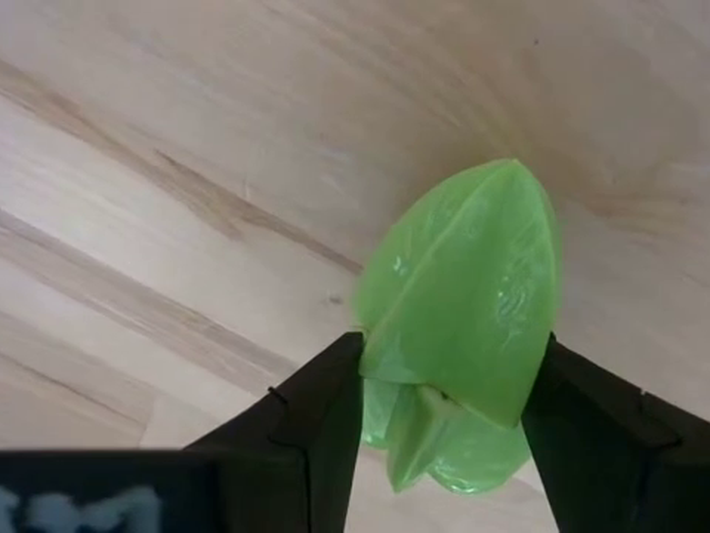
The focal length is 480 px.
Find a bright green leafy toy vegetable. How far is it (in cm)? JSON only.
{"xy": [457, 286], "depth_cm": 8.7}
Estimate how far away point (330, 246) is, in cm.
11.8
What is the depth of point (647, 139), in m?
0.095
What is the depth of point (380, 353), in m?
0.090
